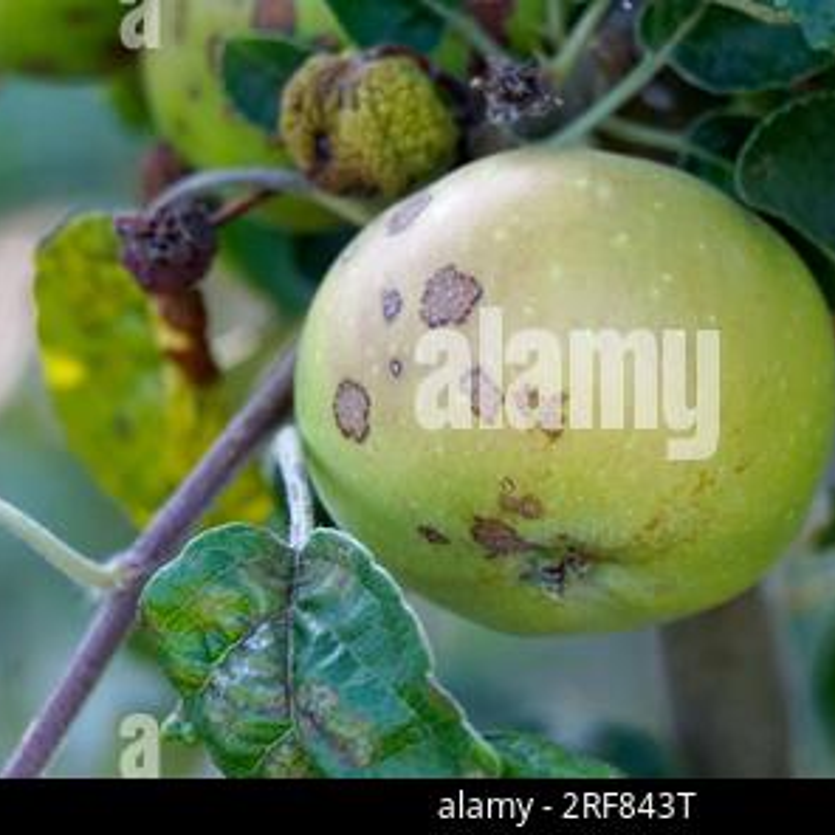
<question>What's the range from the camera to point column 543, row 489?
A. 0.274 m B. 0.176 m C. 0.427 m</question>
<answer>C</answer>
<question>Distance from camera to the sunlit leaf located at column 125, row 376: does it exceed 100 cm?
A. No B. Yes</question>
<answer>A</answer>
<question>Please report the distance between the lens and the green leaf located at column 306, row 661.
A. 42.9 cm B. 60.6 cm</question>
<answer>A</answer>
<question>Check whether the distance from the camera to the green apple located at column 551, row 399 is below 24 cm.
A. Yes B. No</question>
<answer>B</answer>
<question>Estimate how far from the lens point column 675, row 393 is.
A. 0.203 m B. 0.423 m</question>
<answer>B</answer>
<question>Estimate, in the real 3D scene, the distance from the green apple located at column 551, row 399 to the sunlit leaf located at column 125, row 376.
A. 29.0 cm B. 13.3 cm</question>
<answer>B</answer>
